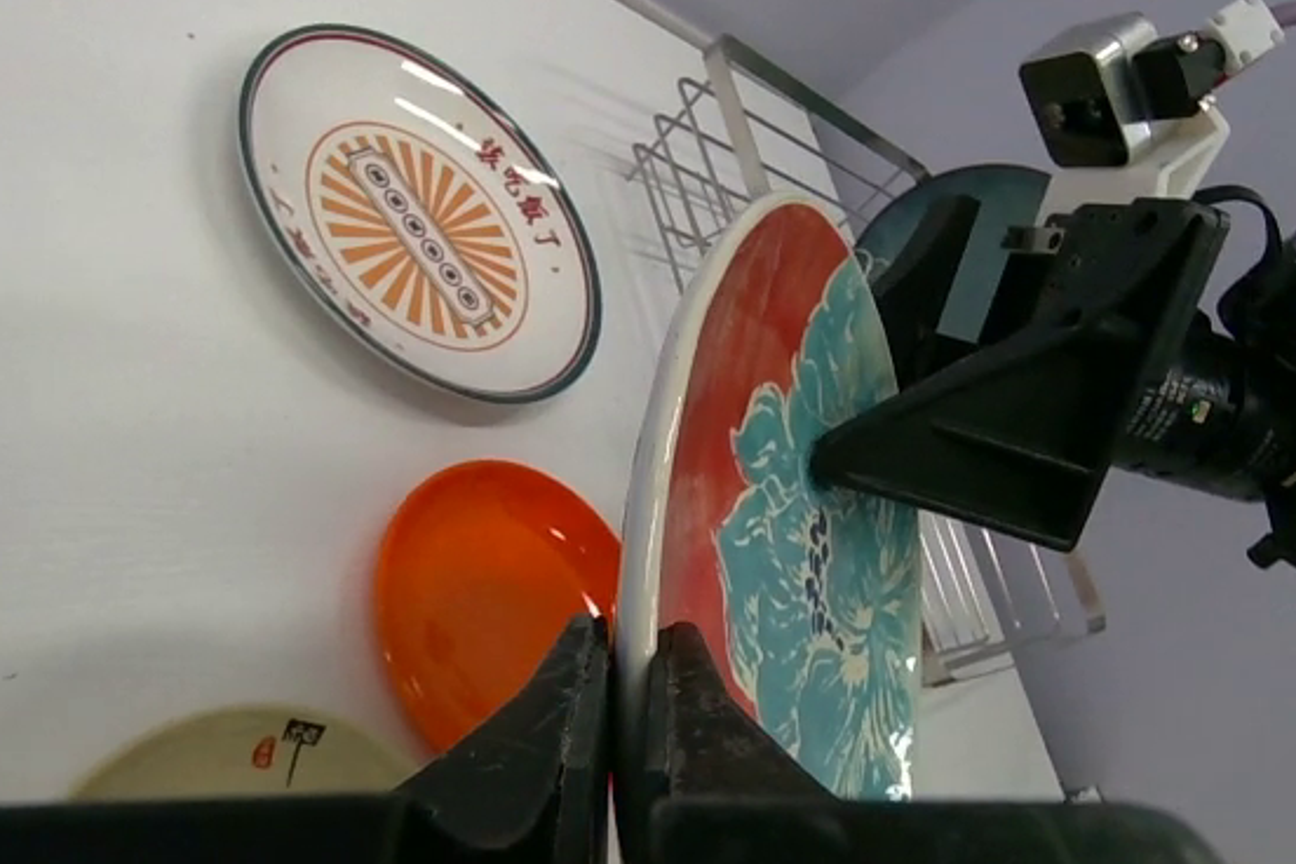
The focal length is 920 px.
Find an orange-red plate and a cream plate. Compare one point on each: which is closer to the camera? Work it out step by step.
Orange-red plate: pixel (494, 555), depth: about 40.6 cm
Cream plate: pixel (250, 750), depth: about 29.7 cm
Compare the depths: 29.7 < 40.6
Answer: cream plate
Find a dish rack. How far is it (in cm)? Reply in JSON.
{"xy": [1001, 592], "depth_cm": 84.9}
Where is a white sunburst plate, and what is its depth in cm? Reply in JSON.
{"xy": [416, 210], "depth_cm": 44.6}
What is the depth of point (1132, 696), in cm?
81.2
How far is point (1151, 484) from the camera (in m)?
0.796
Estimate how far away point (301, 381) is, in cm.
36.9
